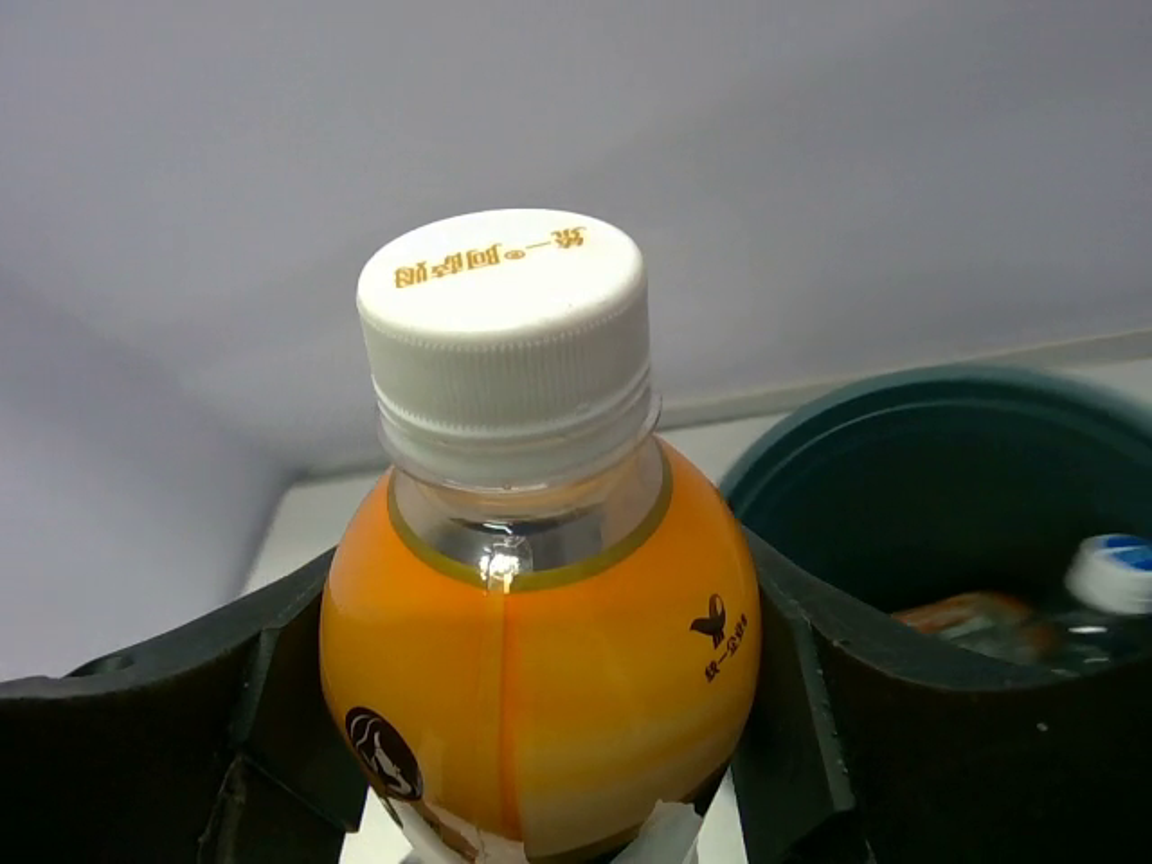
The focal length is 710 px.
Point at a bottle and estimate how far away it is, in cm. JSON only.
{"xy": [542, 650], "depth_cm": 7.9}
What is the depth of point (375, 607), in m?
0.087
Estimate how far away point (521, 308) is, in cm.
7.2
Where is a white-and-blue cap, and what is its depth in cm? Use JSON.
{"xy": [1107, 573], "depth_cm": 31.6}
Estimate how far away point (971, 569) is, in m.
0.401
